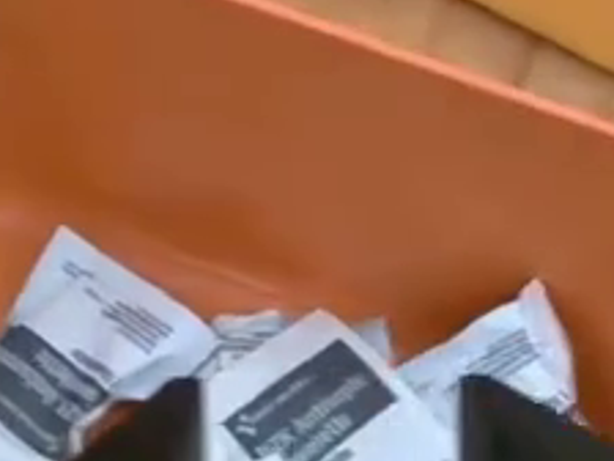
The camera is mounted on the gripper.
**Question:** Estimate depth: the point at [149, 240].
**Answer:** Approximately 214 millimetres.

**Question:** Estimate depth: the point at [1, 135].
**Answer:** Approximately 198 millimetres.

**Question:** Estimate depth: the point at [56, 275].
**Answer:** Approximately 202 millimetres.

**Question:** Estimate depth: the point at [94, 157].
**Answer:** Approximately 203 millimetres.

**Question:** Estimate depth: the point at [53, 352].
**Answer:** Approximately 193 millimetres.

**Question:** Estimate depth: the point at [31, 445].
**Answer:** Approximately 181 millimetres.

